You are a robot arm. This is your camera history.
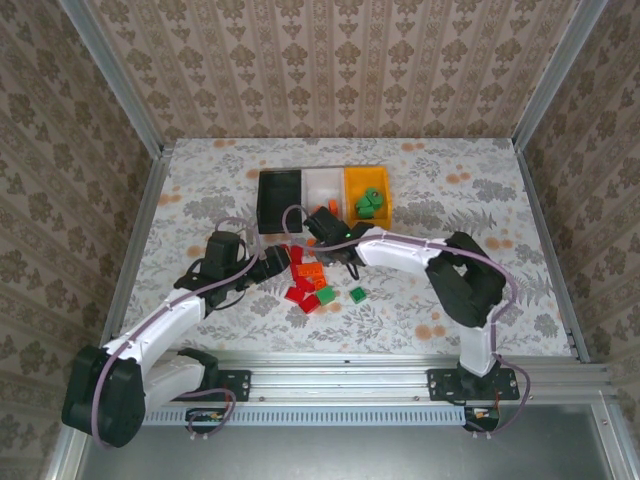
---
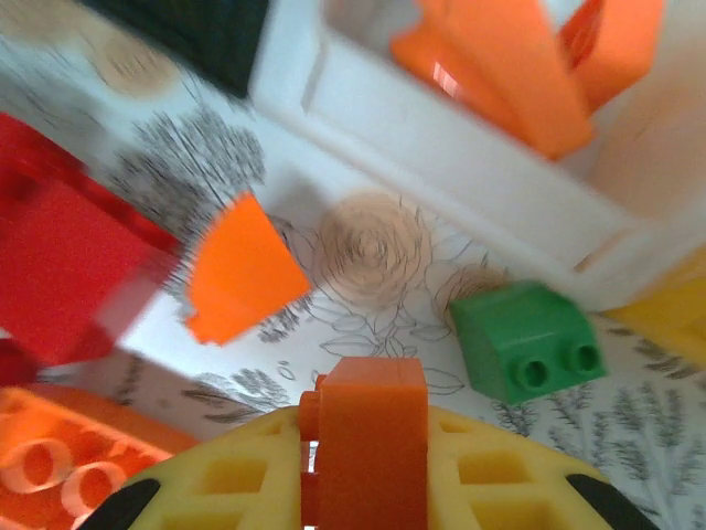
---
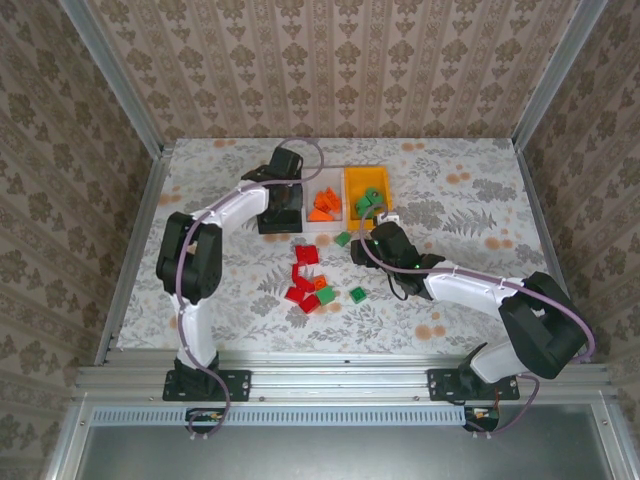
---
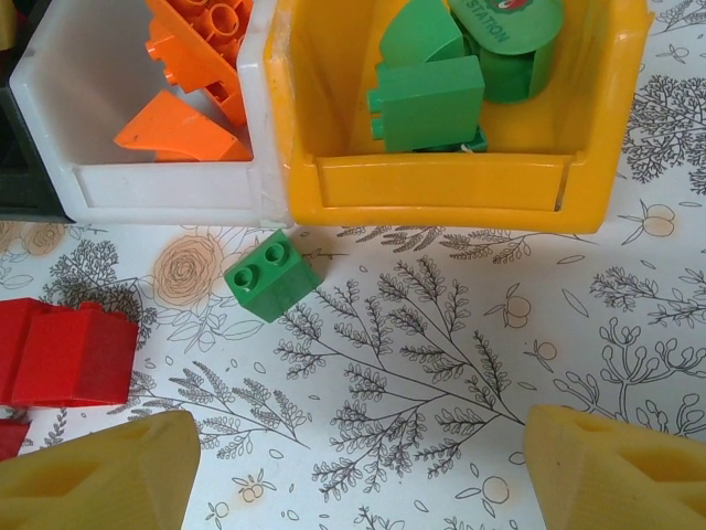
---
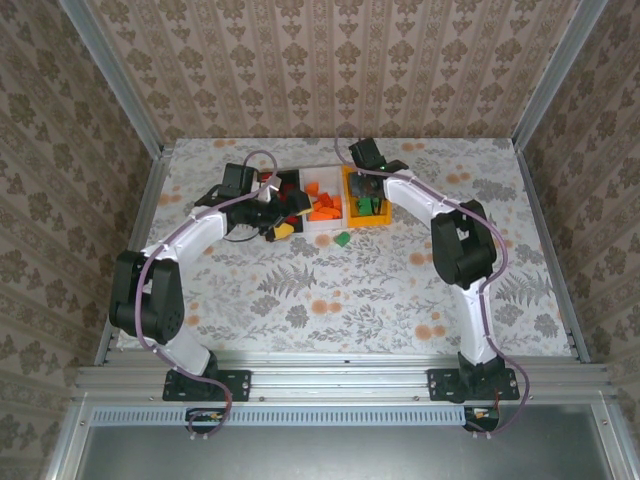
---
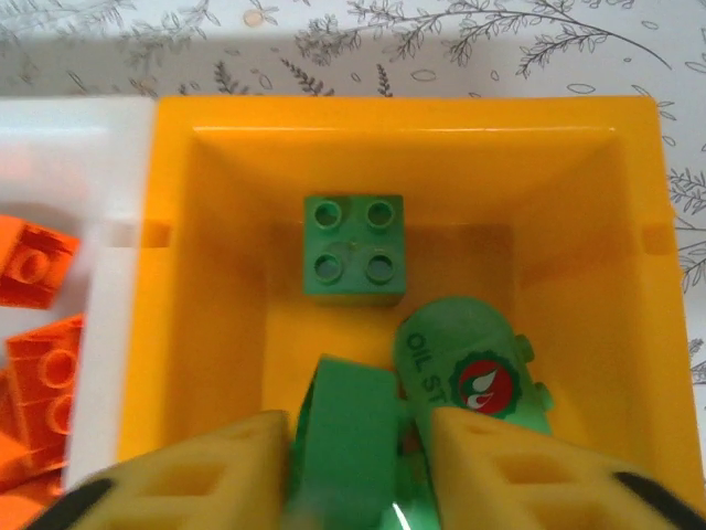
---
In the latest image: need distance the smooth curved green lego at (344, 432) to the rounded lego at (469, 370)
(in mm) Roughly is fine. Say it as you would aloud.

sixty-three millimetres

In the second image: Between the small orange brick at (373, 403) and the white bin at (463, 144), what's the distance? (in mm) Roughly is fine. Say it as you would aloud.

seventy-three millimetres

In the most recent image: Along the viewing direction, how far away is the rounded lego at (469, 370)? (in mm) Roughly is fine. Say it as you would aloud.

one hundred thirty-one millimetres

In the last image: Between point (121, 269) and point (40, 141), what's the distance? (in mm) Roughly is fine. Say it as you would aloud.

forty-one millimetres

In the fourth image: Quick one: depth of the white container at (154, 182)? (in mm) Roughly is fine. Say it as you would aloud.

one hundred ninety-four millimetres

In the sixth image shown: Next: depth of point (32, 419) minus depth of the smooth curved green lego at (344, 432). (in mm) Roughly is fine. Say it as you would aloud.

sixty-five millimetres

